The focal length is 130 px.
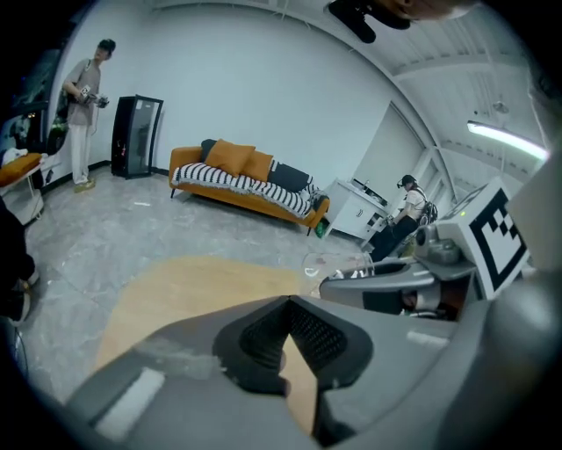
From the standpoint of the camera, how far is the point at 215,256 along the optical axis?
2.645ft

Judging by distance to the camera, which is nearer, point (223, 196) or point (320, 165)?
point (223, 196)

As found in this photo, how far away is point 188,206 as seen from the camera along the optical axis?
107.1 cm

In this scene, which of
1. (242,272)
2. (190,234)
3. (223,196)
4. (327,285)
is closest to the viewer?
(327,285)

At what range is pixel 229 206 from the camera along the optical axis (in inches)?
52.76

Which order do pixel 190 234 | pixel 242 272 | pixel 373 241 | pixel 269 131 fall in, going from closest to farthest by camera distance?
pixel 242 272, pixel 190 234, pixel 269 131, pixel 373 241

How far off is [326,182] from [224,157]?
4.102 feet

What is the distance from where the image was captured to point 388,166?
5.469ft

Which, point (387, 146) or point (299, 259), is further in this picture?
point (387, 146)

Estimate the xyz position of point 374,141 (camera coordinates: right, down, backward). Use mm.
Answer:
(1266, -1218, -1438)

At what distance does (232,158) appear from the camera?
3.566ft

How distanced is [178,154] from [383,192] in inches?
109.88

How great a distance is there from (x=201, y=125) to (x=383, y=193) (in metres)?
2.811

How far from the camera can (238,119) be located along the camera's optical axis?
114.7 cm

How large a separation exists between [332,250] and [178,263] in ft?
4.661

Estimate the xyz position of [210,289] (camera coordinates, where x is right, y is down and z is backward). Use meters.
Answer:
(-0.157, 0.132, -0.252)

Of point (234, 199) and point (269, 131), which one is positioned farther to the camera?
point (269, 131)

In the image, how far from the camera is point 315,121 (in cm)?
123.5

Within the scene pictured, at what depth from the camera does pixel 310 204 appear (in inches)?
50.98

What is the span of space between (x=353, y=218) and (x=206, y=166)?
1739 millimetres

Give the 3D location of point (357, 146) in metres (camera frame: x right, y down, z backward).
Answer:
(0.952, -1.053, -1.413)

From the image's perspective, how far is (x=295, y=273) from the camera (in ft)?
1.282

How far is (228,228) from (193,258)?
2.661 ft
